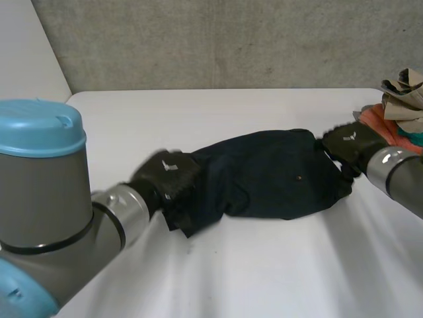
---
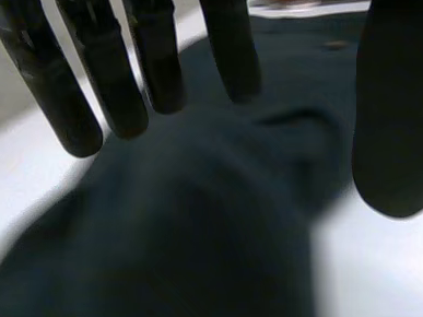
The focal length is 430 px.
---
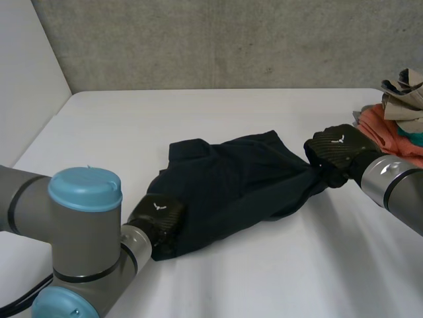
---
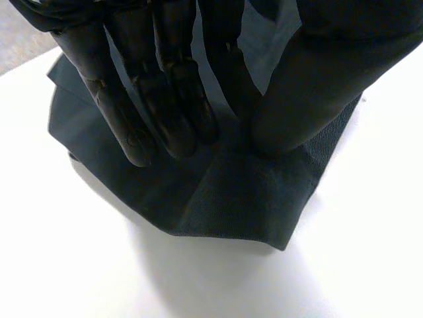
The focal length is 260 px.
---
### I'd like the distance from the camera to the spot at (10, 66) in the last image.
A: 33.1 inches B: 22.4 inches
B: 22.4 inches

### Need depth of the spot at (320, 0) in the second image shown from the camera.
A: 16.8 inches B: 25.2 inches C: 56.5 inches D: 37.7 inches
B: 25.2 inches

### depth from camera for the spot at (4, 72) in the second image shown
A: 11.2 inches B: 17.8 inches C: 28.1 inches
C: 28.1 inches

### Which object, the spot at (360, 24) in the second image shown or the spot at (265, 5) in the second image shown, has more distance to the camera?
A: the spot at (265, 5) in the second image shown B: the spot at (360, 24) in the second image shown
A: the spot at (265, 5) in the second image shown

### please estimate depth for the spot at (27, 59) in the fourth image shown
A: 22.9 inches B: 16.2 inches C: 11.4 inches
A: 22.9 inches

